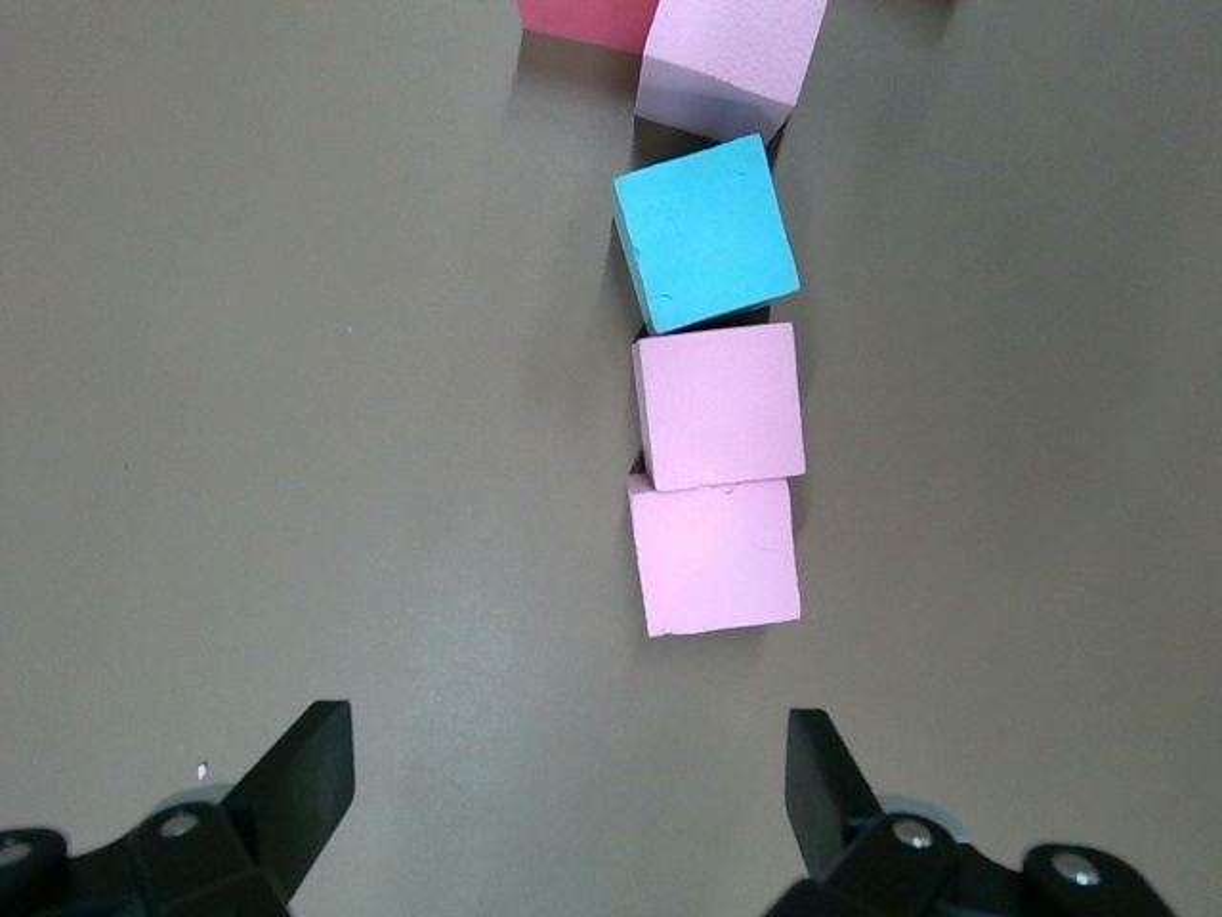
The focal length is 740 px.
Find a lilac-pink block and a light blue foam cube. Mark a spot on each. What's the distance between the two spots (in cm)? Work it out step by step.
Lilac-pink block: at (715, 545), depth ≈ 29.9 cm
Light blue foam cube: at (697, 218), depth ≈ 28.4 cm
Difference in the image plane ≈ 12.7 cm
Depth difference = 29.9 - 28.4 = 1.5 cm
Distance = sqrt(difference in the image plane^2 + depth difference^2) = sqrt(12.7^2 + 1.5^2) = 12.8 cm
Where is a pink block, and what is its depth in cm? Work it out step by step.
Location: (718, 405)
Opposite edges: (639, 416), (799, 398)
Span in the image = sqrt((799 - 639)^2 + (416 - 398)^2) = 161 px
True span ≈ 6.3 cm
Depth = focal length * true span / span in the image = 740 * 6.3 / 161 = 29.0 cm
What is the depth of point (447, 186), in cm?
33.7
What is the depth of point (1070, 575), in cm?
36.5
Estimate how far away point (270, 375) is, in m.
0.346
